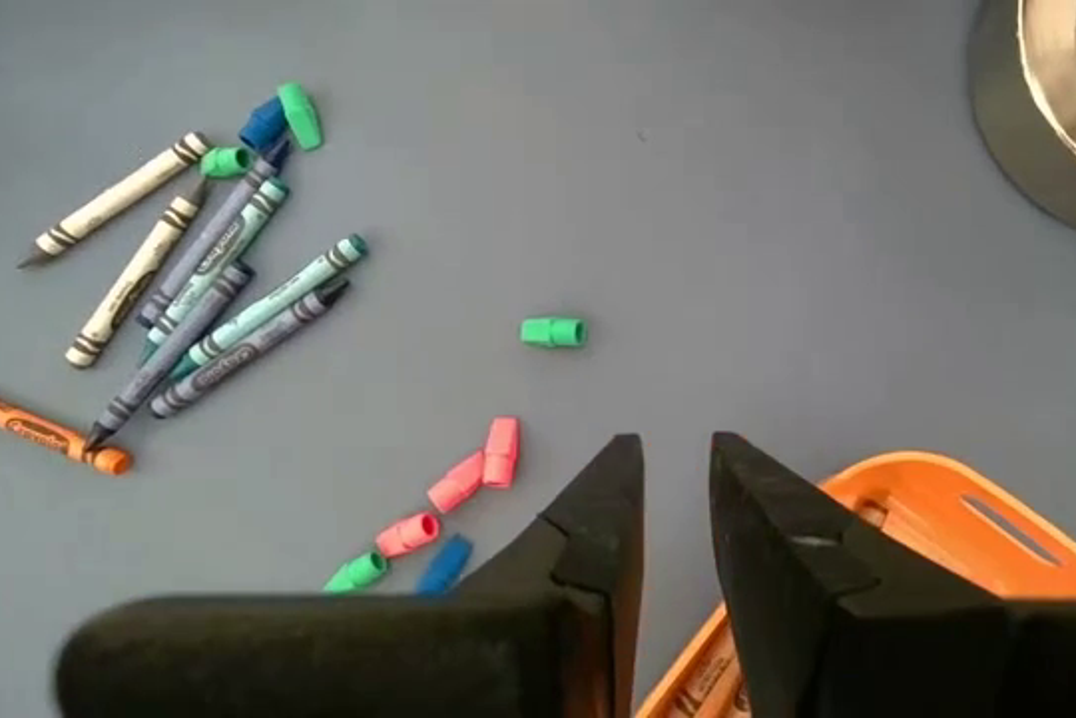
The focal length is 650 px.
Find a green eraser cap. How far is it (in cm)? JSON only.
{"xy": [297, 108], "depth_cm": 25.3}
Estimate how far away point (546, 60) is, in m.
0.256
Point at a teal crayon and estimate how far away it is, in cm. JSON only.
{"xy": [347, 252], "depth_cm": 24.8}
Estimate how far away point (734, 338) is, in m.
0.240
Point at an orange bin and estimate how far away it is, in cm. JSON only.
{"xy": [913, 491], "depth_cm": 20.7}
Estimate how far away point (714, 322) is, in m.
0.241
